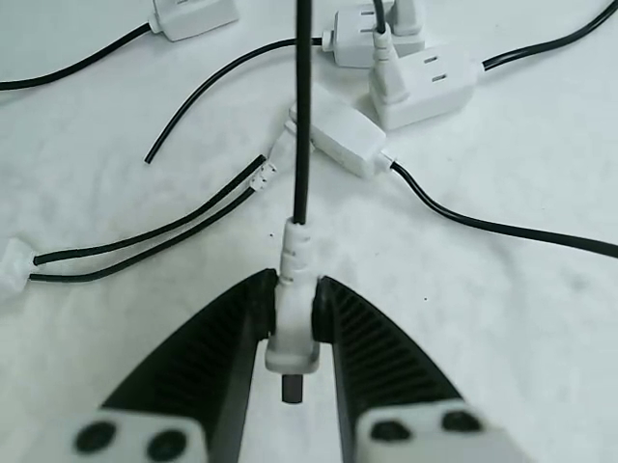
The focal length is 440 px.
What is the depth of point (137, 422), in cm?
7.5
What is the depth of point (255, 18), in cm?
27.7
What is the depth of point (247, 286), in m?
0.13
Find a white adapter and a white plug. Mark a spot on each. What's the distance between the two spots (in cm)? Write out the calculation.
White adapter: at (181, 19), depth ≈ 26.4 cm
White plug: at (421, 86), depth ≈ 21.4 cm
Difference across the image ≈ 14.2 cm
Depth difference = 26.4 - 21.4 = 5.0 cm
Total distance = sqrt(difference across the image^2 + depth difference^2) = sqrt(14.2^2 + 5.0^2) = 15.1 cm
